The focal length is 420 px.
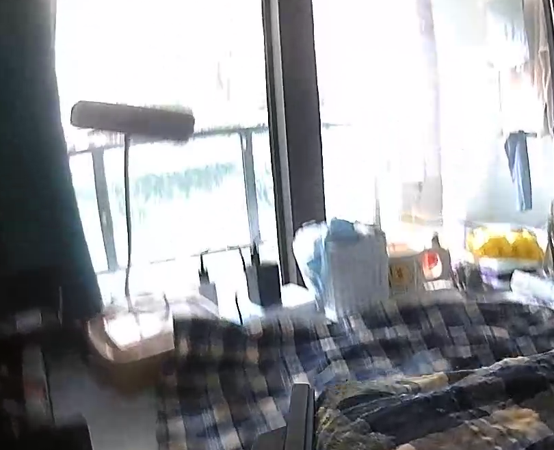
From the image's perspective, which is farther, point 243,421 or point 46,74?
point 46,74

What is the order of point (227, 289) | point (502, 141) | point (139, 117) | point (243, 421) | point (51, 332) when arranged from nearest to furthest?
point (243, 421), point (51, 332), point (139, 117), point (227, 289), point (502, 141)

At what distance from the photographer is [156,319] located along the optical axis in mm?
505

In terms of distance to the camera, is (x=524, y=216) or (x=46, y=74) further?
(x=524, y=216)

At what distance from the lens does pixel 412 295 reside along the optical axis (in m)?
0.64

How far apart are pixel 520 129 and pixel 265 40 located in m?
1.67

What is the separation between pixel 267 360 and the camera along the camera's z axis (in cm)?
47.9

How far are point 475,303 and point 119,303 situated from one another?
19.15 inches

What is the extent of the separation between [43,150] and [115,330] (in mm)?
242

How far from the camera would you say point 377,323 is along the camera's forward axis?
0.52 meters

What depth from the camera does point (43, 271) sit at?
493mm

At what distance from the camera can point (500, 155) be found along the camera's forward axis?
6.685 feet

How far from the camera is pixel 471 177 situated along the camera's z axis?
221.9 centimetres

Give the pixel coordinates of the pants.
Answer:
(434,379)

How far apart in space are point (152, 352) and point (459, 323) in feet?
1.21

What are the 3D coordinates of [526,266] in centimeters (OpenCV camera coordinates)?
(43.2, 6.0, 63.9)

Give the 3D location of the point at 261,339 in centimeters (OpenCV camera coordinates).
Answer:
(-2.0, 14.1, 50.8)

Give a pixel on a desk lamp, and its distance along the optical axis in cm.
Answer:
(133,119), 47.6 cm

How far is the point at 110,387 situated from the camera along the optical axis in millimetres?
454
